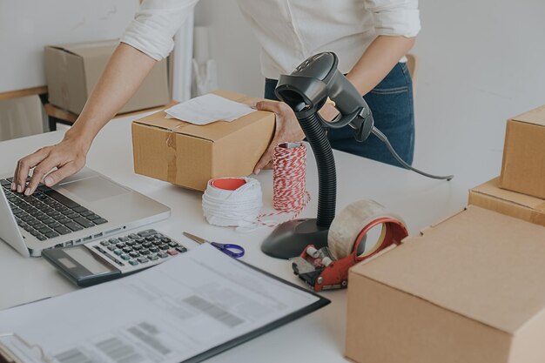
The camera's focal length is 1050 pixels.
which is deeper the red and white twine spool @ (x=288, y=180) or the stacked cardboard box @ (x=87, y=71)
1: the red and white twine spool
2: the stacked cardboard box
2
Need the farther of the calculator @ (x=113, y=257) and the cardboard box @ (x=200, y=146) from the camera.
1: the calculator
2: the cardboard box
2
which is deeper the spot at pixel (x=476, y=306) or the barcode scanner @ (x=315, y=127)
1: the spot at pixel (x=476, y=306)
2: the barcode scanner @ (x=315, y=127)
2
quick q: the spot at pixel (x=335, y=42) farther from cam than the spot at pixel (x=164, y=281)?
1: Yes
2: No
1
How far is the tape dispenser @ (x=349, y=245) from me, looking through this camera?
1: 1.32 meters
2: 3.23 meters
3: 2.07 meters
1
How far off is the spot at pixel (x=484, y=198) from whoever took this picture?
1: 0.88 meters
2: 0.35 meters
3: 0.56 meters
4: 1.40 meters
4
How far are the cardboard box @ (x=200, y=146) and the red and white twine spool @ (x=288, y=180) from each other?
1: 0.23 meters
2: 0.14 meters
2
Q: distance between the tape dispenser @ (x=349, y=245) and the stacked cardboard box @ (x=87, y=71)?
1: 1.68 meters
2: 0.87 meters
1
